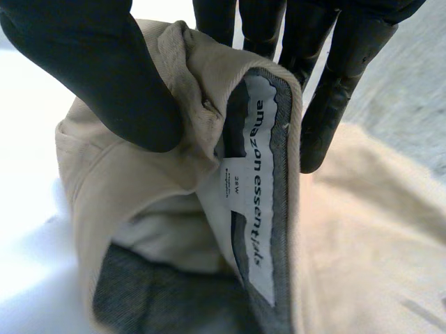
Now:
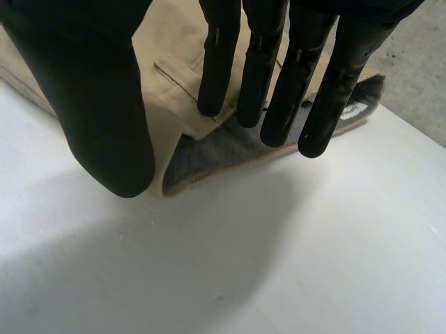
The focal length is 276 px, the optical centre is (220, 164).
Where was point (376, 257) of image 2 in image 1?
out of view
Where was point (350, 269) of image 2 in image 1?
out of view
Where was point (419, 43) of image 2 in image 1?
out of view
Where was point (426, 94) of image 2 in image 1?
out of view
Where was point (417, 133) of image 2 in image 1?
out of view
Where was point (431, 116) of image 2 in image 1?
out of view
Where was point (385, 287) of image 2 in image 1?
out of view
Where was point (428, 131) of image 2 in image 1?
out of view
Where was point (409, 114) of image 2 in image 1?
out of view
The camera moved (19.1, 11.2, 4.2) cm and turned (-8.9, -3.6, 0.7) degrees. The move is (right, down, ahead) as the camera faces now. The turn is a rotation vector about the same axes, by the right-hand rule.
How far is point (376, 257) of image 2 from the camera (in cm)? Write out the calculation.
Same point in image 1: out of view, so can't triangulate
Depth by eye ≈ 16.1 cm
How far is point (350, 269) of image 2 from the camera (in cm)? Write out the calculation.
Same point in image 1: out of view, so can't triangulate
Depth by eye ≈ 14.5 cm
